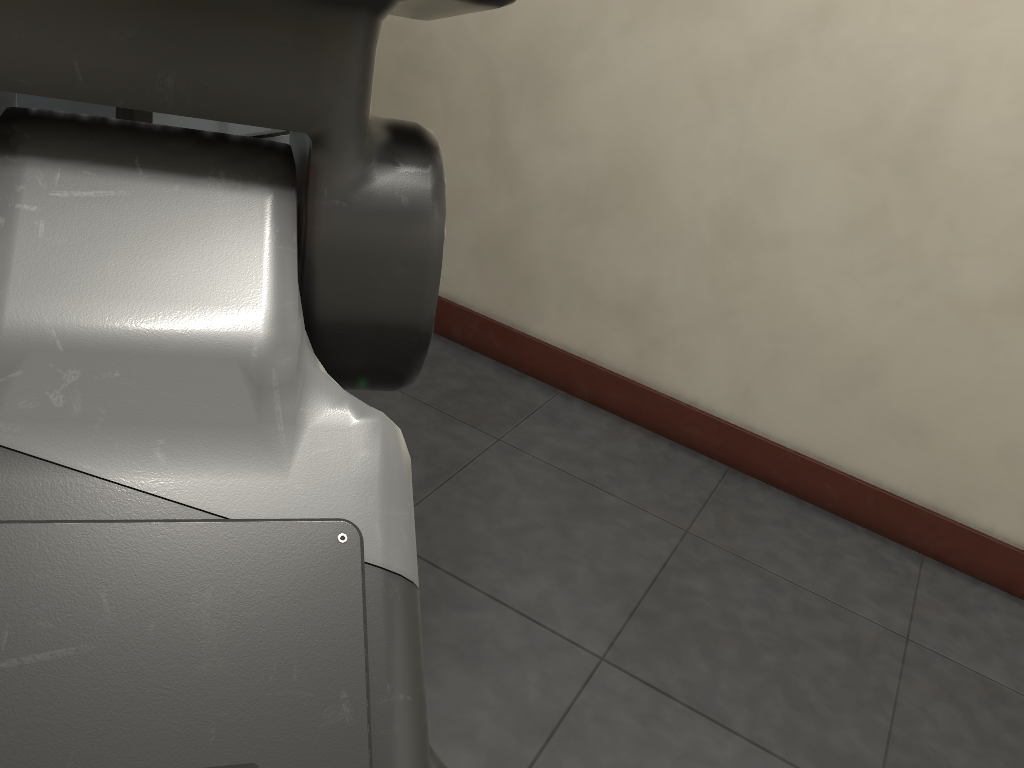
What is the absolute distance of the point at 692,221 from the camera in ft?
5.702

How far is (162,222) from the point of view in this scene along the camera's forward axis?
34.6 centimetres

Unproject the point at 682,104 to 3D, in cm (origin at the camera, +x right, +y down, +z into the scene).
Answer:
(31.9, -52.3, 167.3)

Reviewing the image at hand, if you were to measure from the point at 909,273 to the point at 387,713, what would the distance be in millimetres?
1512

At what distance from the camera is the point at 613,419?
76.00 inches

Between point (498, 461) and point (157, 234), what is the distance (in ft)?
4.478

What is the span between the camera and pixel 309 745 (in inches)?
11.55

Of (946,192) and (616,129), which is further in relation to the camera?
(616,129)

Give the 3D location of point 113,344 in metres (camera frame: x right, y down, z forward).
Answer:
(-0.143, -0.014, 0.320)

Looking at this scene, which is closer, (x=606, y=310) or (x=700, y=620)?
(x=700, y=620)

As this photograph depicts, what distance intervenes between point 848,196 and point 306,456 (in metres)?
1.469

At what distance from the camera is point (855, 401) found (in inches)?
67.09

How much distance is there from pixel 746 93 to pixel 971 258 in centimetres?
48.4

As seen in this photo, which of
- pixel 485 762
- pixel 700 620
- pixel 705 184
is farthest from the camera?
pixel 705 184

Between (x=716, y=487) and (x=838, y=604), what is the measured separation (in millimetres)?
337

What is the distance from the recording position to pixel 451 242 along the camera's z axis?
201.5 cm

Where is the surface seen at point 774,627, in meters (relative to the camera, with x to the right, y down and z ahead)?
(0.423, 0.393, 1.442)

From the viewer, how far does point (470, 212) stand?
1966mm

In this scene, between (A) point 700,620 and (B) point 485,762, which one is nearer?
(B) point 485,762

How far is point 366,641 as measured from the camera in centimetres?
31.5

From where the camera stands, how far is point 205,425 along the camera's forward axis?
1.077 ft

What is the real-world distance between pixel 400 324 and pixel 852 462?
1544 millimetres

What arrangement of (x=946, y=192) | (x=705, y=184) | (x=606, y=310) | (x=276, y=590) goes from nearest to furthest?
(x=276, y=590) → (x=946, y=192) → (x=705, y=184) → (x=606, y=310)
